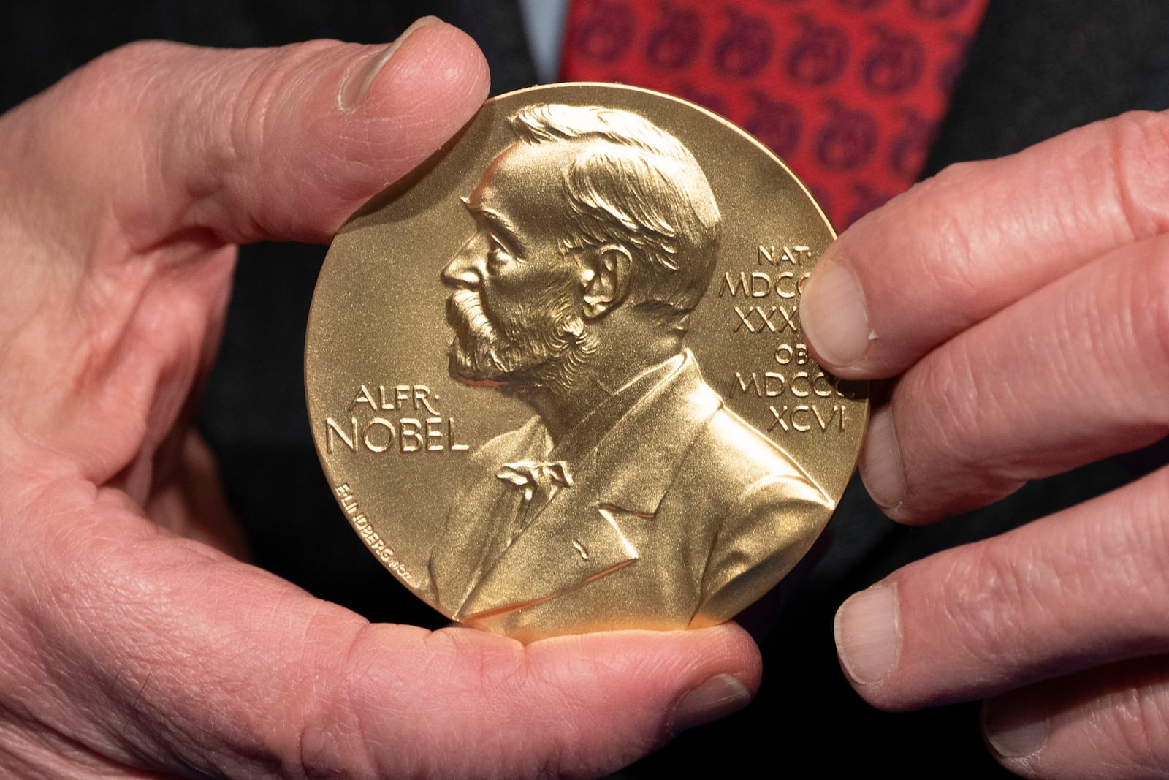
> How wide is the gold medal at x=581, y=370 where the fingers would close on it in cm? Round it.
6
